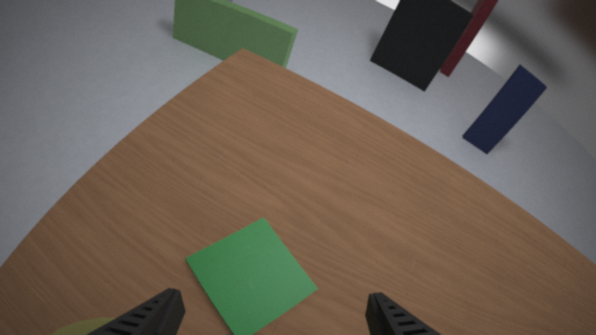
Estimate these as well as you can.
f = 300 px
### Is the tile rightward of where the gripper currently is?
nope

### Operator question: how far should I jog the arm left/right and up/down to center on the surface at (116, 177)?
14.5 centimeters to the left, 2.4 centimeters up

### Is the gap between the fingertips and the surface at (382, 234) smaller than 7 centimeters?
nope

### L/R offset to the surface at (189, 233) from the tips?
7.2 centimeters to the left

